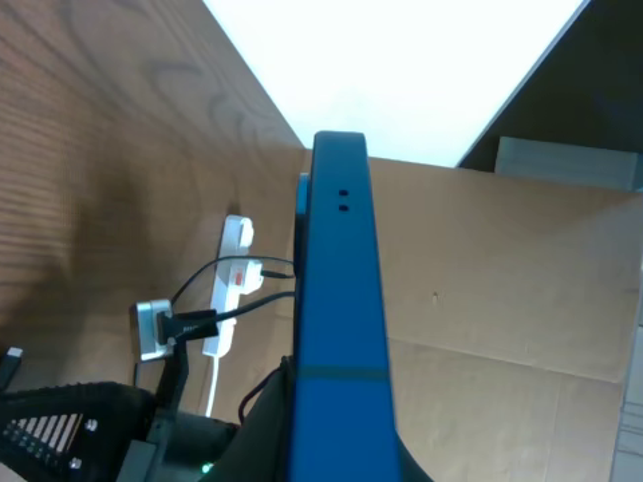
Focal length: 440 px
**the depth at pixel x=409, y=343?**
Approx. 99.6 cm

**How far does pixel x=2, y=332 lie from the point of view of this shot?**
Approx. 27.4 cm

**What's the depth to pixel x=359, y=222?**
Approx. 9.5 cm

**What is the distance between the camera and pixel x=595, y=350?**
Approx. 91.6 cm

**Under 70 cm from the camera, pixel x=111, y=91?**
Yes

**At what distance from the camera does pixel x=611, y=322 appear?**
Approx. 91.1 cm

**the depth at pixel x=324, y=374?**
Approx. 6.8 cm

